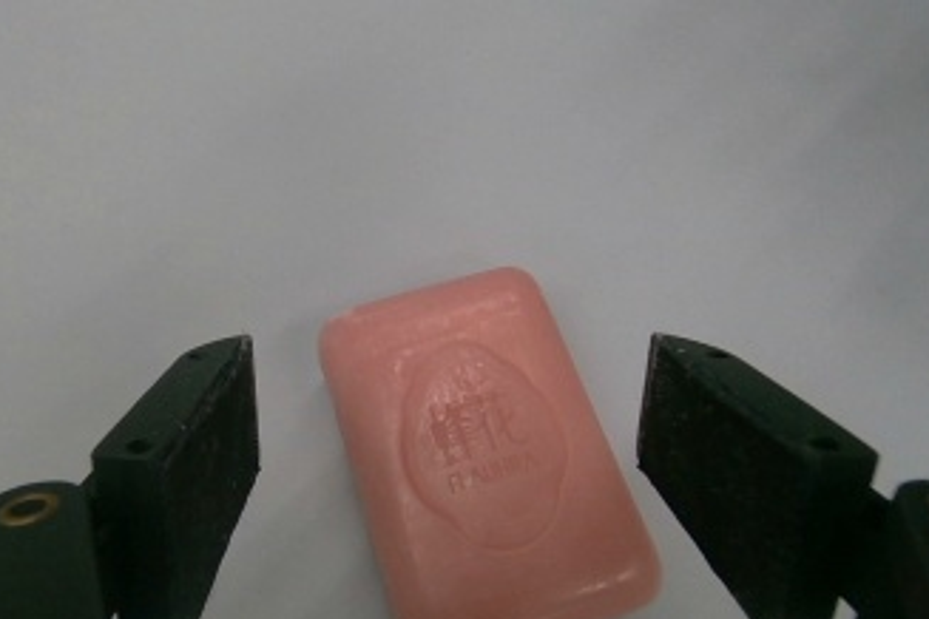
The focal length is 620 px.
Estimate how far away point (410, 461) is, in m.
0.123
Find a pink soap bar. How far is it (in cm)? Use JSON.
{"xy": [512, 546], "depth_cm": 11.6}
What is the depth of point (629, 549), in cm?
11.6
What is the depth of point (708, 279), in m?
0.168
